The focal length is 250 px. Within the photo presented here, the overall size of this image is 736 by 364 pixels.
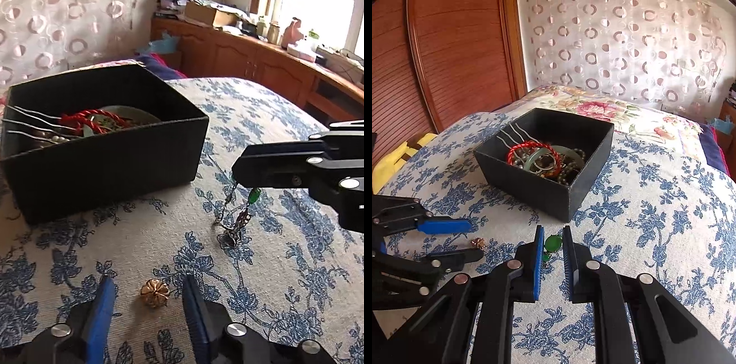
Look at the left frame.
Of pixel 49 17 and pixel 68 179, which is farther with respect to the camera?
pixel 49 17

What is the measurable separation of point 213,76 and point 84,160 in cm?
170.0

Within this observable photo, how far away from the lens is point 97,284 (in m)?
0.123

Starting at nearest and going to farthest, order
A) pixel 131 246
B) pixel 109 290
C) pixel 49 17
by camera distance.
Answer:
pixel 109 290, pixel 131 246, pixel 49 17

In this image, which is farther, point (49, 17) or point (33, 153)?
point (49, 17)

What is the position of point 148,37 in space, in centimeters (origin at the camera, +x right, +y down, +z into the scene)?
(-24.7, -130.9, 199.0)

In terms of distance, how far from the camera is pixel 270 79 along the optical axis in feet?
4.284

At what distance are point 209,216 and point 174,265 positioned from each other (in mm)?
48

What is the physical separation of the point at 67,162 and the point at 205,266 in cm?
9.9

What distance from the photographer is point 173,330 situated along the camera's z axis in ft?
0.365

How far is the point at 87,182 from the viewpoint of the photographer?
0.143 m

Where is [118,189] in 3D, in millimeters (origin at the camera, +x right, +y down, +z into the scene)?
(-41, 5, 161)

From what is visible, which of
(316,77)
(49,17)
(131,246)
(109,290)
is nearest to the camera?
(109,290)

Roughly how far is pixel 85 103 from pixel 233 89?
24.7 cm

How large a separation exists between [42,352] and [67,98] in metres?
0.219

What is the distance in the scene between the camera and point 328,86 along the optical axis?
108.8cm

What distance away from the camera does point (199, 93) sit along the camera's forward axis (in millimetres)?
343

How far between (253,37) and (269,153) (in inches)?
68.61

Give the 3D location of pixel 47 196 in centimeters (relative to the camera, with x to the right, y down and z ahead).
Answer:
(-7.9, 0.7, 13.3)

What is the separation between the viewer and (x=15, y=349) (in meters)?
0.054

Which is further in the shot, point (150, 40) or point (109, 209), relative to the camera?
point (150, 40)

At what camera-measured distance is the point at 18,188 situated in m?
0.118

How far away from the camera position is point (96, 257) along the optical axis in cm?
13.5
